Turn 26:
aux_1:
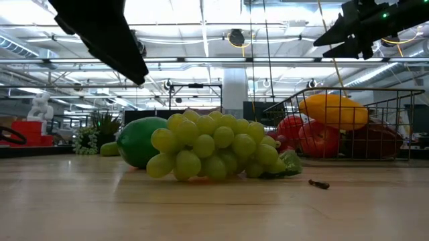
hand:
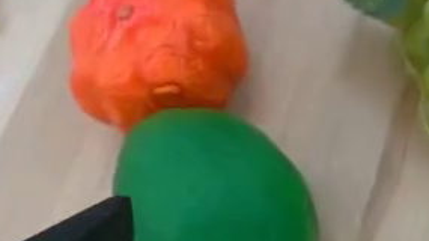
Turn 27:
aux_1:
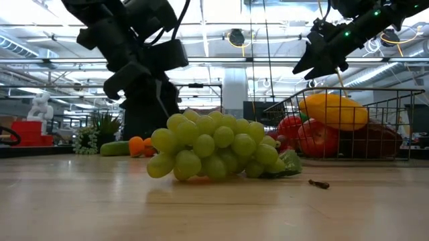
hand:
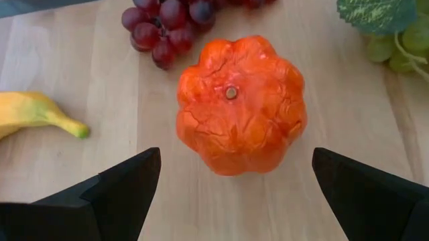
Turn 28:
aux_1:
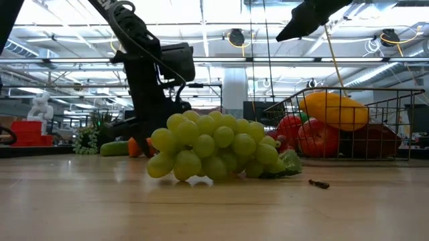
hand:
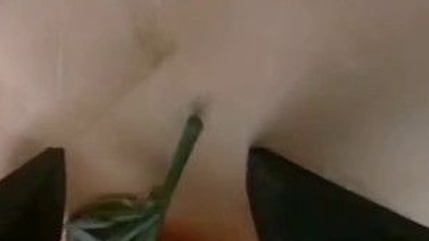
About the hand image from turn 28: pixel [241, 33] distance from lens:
0.092m
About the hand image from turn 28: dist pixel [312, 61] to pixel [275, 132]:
0.019m
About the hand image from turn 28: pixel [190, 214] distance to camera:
0.127m
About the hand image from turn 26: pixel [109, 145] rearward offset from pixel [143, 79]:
0.054m
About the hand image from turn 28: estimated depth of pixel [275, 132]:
0.104m
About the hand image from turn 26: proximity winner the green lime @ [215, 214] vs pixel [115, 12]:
the green lime @ [215, 214]
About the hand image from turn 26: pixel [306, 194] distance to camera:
0.172m
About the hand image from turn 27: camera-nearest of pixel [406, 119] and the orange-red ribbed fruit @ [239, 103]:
the orange-red ribbed fruit @ [239, 103]
